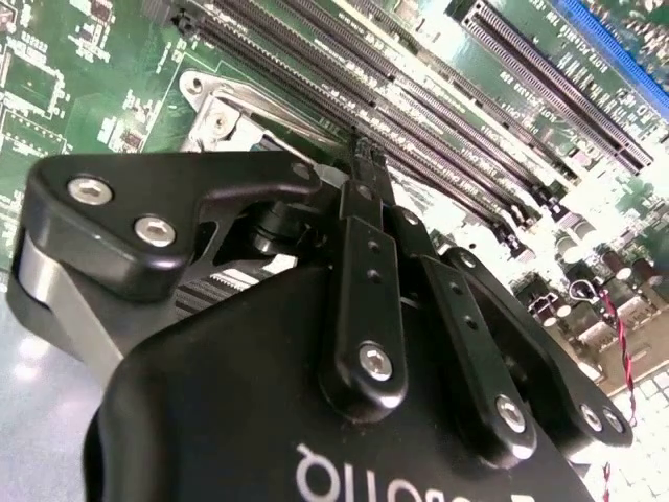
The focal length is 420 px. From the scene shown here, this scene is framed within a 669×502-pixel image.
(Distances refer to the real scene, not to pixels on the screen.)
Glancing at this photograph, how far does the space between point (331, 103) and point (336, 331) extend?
0.308 feet

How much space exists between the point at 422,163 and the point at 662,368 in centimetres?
13.5

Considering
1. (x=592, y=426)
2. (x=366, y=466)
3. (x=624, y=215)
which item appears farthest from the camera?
(x=624, y=215)

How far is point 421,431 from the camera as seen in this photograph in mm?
71

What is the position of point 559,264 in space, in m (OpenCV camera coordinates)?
(0.104, 0.007, 0.187)

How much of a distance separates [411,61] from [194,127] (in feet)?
0.249

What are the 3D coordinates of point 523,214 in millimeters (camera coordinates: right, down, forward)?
(74, -14, 161)

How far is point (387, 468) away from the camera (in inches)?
2.48

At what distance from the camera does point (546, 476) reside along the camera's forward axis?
7.7cm

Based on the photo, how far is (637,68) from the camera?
0.445ft

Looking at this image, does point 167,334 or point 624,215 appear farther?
point 624,215

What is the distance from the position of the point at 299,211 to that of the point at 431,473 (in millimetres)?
73

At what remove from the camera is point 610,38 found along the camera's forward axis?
130 mm

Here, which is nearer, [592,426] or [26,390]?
[592,426]

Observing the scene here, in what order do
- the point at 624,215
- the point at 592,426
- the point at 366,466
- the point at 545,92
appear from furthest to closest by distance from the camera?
the point at 624,215 > the point at 545,92 > the point at 592,426 > the point at 366,466

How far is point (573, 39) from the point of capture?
13.2 centimetres

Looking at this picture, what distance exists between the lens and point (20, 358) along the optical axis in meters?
0.164

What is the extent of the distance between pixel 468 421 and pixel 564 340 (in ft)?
0.493

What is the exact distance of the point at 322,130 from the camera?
5.83 inches

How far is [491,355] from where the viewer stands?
87 mm

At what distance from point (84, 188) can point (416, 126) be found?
0.109m

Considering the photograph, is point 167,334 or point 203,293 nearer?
point 167,334

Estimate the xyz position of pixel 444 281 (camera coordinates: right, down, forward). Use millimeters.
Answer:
(28, 8, 102)
